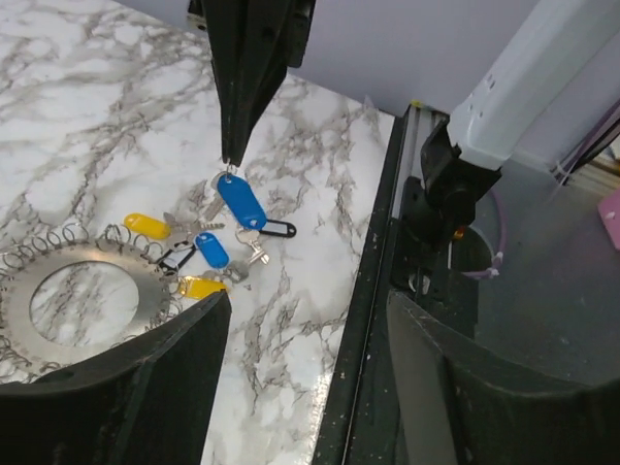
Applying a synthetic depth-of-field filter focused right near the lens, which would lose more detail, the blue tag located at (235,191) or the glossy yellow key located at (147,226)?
the glossy yellow key
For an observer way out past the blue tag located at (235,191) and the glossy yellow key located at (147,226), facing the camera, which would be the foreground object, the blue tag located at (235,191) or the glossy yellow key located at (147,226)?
the glossy yellow key
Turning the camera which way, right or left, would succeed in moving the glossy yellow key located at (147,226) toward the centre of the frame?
left
